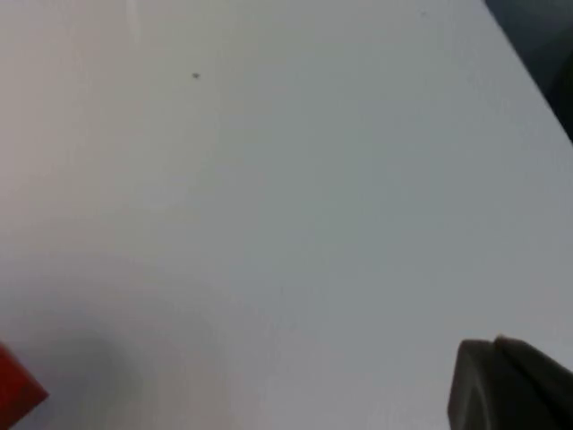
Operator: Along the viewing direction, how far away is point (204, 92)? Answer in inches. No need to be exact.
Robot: Point (204, 92) sits about 18in away.
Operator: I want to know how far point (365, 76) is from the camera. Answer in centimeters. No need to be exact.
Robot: Its depth is about 50cm.
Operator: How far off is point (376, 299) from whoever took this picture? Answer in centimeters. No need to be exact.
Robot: Roughly 41cm.
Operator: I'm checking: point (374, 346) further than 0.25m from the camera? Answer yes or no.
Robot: Yes.
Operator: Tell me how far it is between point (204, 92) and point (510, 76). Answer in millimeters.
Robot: Around 291mm, point to point.
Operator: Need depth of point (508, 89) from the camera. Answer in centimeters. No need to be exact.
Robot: It's roughly 52cm from the lens.
